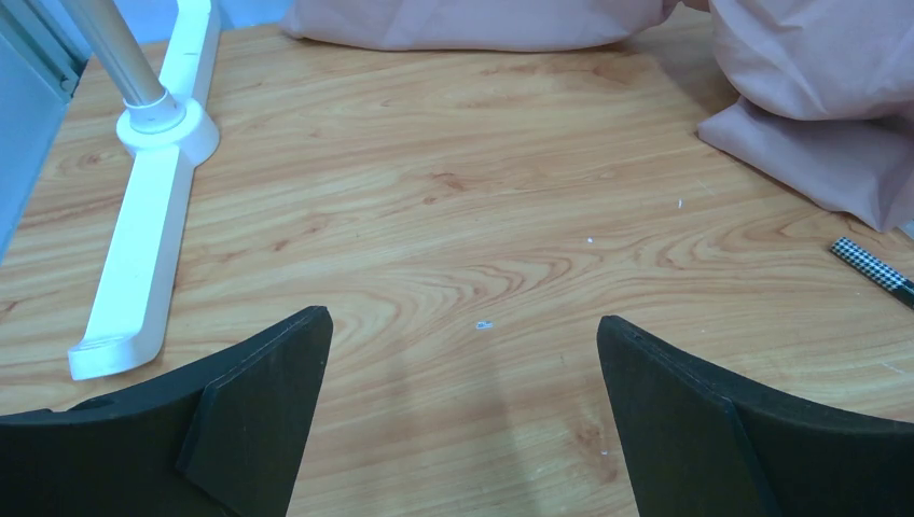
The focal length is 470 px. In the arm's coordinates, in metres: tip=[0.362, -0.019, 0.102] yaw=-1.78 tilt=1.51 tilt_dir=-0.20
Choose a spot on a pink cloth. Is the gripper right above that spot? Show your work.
Pink cloth: pixel (814, 54)
Going straight down, the gripper lands at: (479, 414)
Error right in the image ≈ 0.187 m
Error up in the image ≈ 0.172 m
Image right, in the arm's axes = (cos(yaw), sin(yaw)) = (cos(-1.78), sin(-1.78)) = (-0.208, -0.978)
Image up, in the arm's axes = (-sin(yaw), cos(yaw)) = (0.978, -0.208)
Move = error right × image right + error up × image up = 0.187 × (-0.208, -0.978) + 0.172 × (0.978, -0.208) = (0.129, -0.219) m
New position = tip + move = (0.362, -0.019) + (0.129, -0.219) = (0.491, -0.238) m
Distance to move = √(0.129² + (-0.219)²) = 0.254 m
Lined up (within 0.02 m)? 0.254 ≥ 0.02, so no
